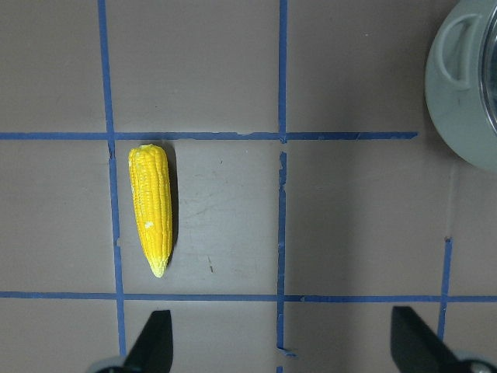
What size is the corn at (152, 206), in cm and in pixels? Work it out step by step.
True size ≈ 18.7 cm
Edge pixels: (146, 145), (159, 277)
Size in the image = √((159 - 146)² + (277 - 145)²) = 133 px
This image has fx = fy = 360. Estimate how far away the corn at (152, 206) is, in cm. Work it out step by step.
Distance = focal length · true size / size in the image = 360 · 18.7 / 133 = 50.6 cm
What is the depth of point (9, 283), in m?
0.534
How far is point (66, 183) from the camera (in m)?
0.507
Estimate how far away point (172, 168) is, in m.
0.502
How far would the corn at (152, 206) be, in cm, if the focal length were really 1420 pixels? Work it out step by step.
Distance = focal length · true size / size in the image = 1420 · 18.7 / 133 = 199.7 cm
